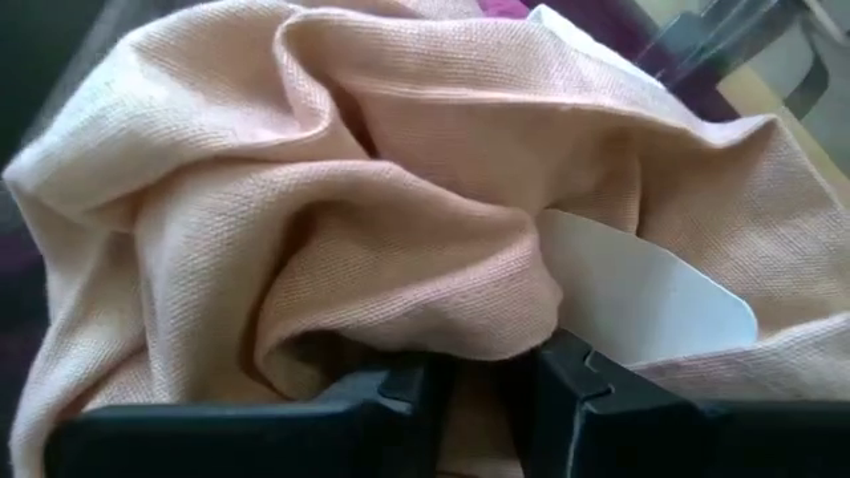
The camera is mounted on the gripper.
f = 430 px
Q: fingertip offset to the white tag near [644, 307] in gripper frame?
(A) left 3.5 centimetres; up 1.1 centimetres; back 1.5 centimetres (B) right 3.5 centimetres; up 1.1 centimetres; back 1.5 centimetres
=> (B)
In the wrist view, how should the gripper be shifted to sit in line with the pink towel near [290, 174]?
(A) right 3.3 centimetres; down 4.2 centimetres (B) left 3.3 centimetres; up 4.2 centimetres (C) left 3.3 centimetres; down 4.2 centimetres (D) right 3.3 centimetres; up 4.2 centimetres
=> (B)
